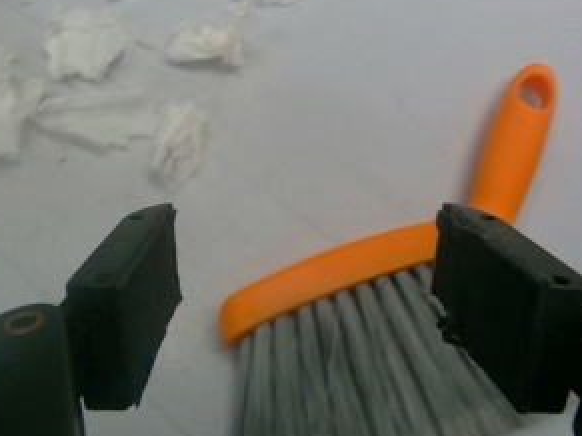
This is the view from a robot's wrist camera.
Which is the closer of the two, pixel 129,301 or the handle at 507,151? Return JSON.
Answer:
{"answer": "pixel 129,301"}
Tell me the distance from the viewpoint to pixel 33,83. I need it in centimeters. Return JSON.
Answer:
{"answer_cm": 20.2}
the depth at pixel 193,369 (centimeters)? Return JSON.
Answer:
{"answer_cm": 15.8}
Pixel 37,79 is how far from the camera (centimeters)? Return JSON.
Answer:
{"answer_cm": 20.4}
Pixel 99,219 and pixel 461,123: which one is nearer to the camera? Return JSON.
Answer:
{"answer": "pixel 99,219"}
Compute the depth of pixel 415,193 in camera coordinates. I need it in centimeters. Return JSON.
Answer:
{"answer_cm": 19.9}
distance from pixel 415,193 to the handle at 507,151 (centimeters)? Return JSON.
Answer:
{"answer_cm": 4.3}
